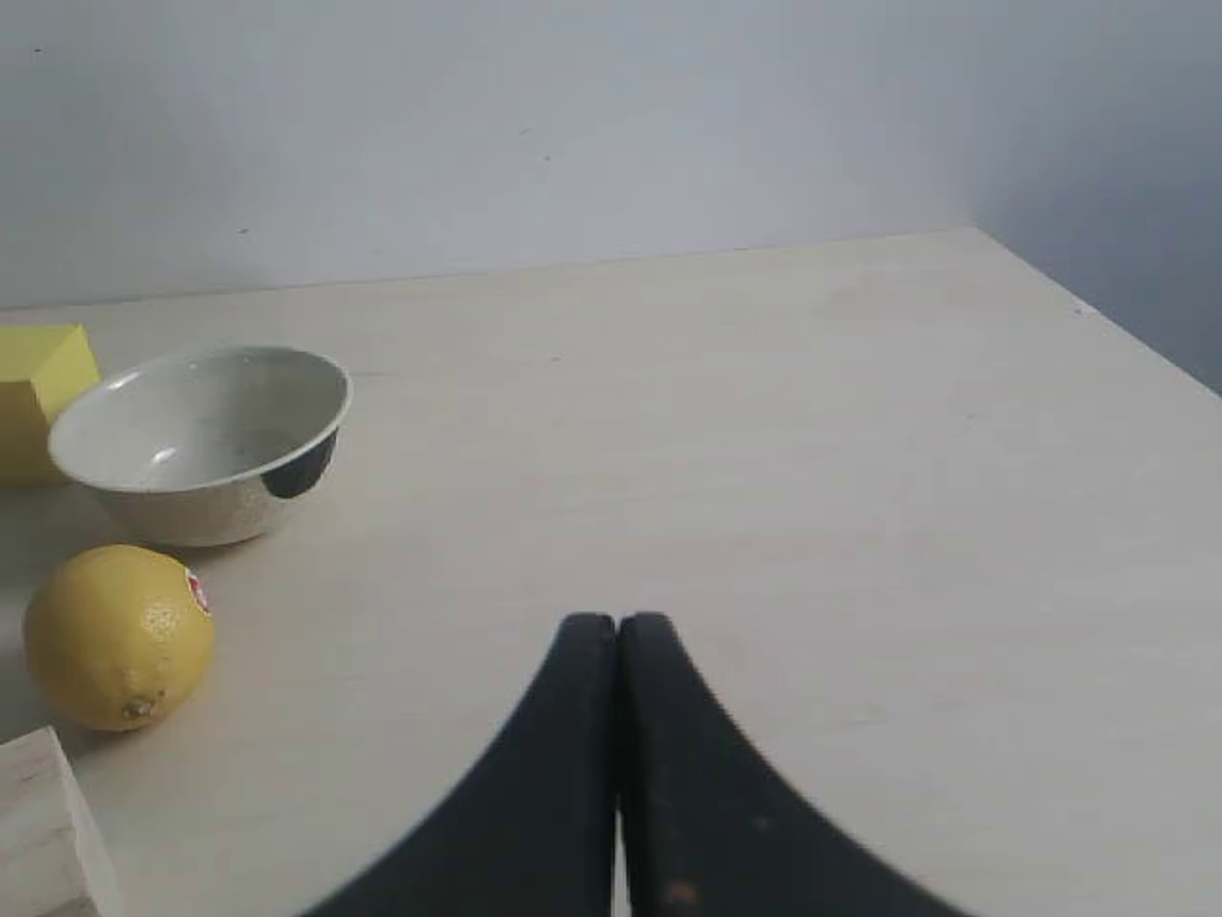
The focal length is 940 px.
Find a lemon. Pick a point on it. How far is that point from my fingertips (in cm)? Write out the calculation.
Where the fingertips would meet: pixel (620, 688), depth ≈ 12.0 cm
Lemon: pixel (115, 637), depth ≈ 31.2 cm
Ahead = object depth - fingertip depth = 31.2 - 12.0 = 19.2 cm
Right of the fingertips ≈ -16.3 cm
Down from the fingertips ≈ 3.6 cm
Total distance = sqrt(ahead^2 + right^2 + down^2) = sqrt(19.2^2 + (-16.3)^2 + 3.6^2) = 25.4 cm
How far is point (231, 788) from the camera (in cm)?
31.9
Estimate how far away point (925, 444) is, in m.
0.490
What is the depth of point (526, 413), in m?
0.521
